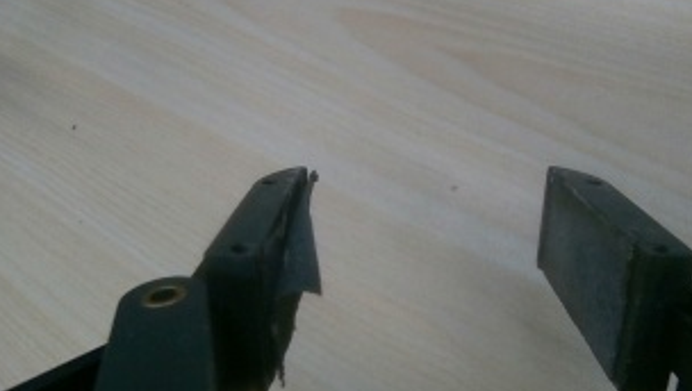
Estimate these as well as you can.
What's the depth to the spot at pixel (335, 117)?
A) 36.4 cm
B) 158.9 cm
C) 76.1 cm
D) 17.4 cm
Answer:
D)
What depth would a depth sensor at the camera report for the spot at pixel (226, 101)?
A) 90.1 cm
B) 19.1 cm
C) 195.6 cm
D) 41.5 cm
Answer:
B)
The spot at pixel (33, 178) or the spot at pixel (581, 82): which one is farther away from the camera?
A) the spot at pixel (581, 82)
B) the spot at pixel (33, 178)
Answer:
B)
Tell me the distance from the camera to the spot at pixel (14, 169).
A) 21.0 cm
B) 12.7 cm
Answer:
A)
Guess how far the spot at pixel (231, 51) is from the lens.
A) 20.0 cm
B) 32.0 cm
Answer:
A)
What's the range from the camera to the spot at pixel (19, 251)?
A) 9.8 cm
B) 38.6 cm
C) 19.4 cm
Answer:
C)
